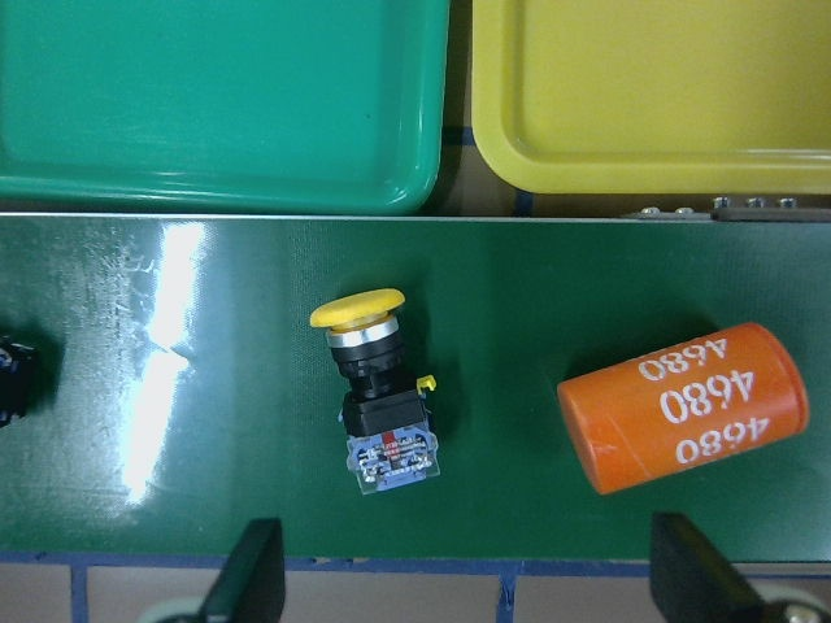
For a straight-on approach to the orange cylinder located at (694, 403), what lateral and vertical repositioning does the gripper need first? Use inches. Positive means right and up.
Answer: 3.5, 0.7
Measure how far the yellow-capped button located at (359, 310) is from the gripper's fingertips. Use inches.
Answer: 3.8
Robot, how far forward along the gripper's pointing direction is the orange cylinder located at (694, 403) from your fingertips? Use inches.
Answer: 2.4
